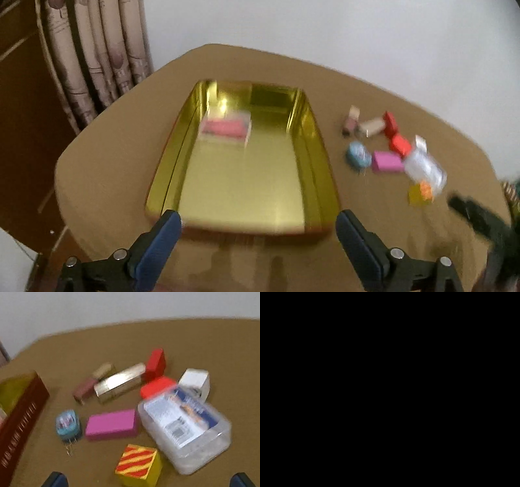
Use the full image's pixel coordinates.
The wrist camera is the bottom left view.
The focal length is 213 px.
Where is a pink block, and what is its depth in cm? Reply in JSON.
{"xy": [112, 425], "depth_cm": 26.0}
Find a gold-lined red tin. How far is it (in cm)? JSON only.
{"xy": [14, 436], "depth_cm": 28.1}
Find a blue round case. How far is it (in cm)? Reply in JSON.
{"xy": [67, 424], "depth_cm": 27.8}
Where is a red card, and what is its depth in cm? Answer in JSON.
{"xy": [156, 364], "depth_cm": 30.9}
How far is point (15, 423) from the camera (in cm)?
28.7
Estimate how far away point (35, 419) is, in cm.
33.1
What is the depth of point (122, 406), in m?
0.310
